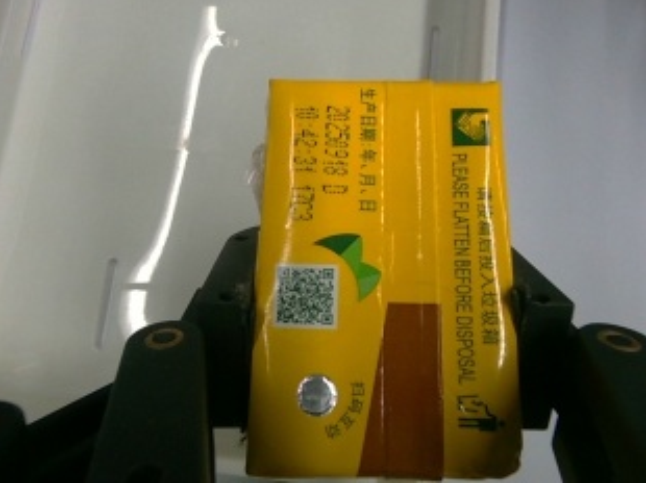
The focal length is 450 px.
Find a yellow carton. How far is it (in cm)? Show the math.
Pixel: (386, 394)
Edges: (257, 280), (511, 280)
Span in the image = 511 − 257 = 254 px
True span ≈ 4.3 cm
Depth = focal length × true span ÷ span in the image = 450 × 4.3 ÷ 254 = 7.6 cm
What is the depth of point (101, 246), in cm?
18.2
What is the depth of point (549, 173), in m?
0.19
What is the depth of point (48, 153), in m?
0.19
